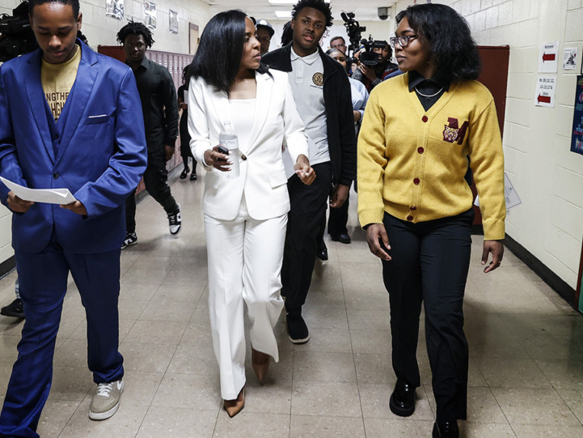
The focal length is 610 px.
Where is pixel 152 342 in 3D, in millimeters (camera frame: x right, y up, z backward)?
(-683, -603, -2990)

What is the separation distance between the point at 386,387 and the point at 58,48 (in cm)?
182

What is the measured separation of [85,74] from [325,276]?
241cm

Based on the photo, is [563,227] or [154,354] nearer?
[154,354]

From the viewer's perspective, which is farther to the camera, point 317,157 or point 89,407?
point 317,157

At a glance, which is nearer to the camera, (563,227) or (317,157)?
(317,157)

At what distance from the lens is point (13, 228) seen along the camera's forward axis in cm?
201

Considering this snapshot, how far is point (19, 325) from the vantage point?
10.3 ft

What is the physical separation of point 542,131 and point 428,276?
2544mm

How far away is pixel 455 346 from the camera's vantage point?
2071mm

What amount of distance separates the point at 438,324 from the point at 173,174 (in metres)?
6.23

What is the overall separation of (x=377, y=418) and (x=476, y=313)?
1.30 meters

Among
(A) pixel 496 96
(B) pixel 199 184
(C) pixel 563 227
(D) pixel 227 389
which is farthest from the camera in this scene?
(B) pixel 199 184

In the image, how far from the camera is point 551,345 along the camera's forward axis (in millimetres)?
3042

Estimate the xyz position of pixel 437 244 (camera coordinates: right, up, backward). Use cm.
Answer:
(50, -9, -211)

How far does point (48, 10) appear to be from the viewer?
6.07 ft

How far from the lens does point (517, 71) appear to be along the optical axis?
4.74 meters

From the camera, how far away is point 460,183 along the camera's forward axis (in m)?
2.14

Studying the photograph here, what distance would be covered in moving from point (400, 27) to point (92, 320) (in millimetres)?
1518

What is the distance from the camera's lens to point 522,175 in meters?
4.59

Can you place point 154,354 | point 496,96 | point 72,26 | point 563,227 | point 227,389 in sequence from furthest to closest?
point 496,96 → point 563,227 → point 154,354 → point 227,389 → point 72,26

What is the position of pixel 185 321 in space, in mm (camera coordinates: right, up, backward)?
(-565, -543, -3253)

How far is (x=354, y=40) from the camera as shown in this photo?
5.66 meters
